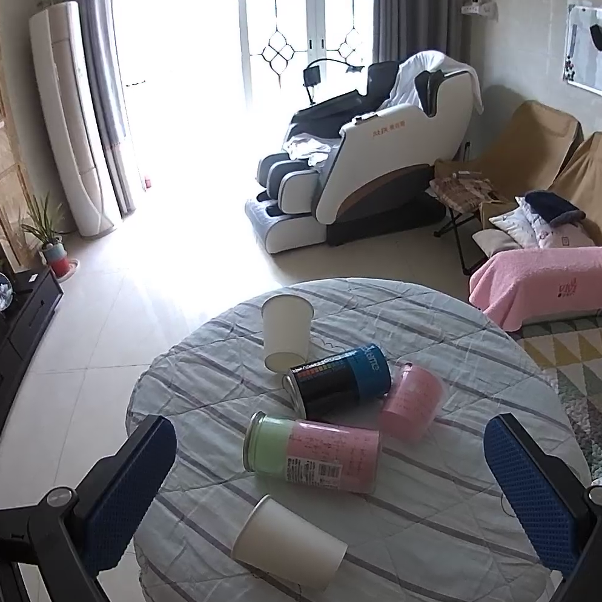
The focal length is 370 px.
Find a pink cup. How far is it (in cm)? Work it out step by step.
Pixel: (414, 398)
Edges: (397, 438), (426, 369)
Size in the image = √((426 − 397)² + (438 − 369)²) = 75 px
True size ≈ 8.4 cm
Distance = focal length × true size ÷ size in the image = 370 × 8.4 ÷ 75 = 41.4 cm
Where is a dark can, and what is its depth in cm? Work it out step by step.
Pixel: (353, 377)
Edges: (291, 397), (387, 365)
Size in the image = √((387 − 291)² + (397 − 365)²) = 101 px
True size ≈ 11.6 cm
Distance = focal length × true size ÷ size in the image = 370 × 11.6 ÷ 101 = 42.5 cm
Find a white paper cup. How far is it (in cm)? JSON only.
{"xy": [276, 541], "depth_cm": 26.8}
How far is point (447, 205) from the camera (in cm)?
173.3
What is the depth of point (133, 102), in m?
2.482
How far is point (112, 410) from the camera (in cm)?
124.1
